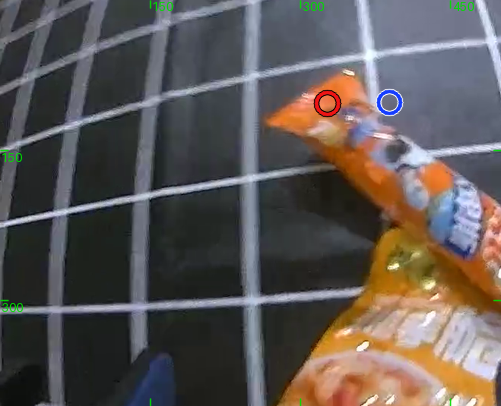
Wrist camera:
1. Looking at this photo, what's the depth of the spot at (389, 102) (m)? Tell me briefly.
Maybe 0.161 m.
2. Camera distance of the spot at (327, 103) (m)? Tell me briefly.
Roughly 0.140 m from the viewpoint.
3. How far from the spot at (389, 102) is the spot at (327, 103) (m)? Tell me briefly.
Straight line: 0.034 m.
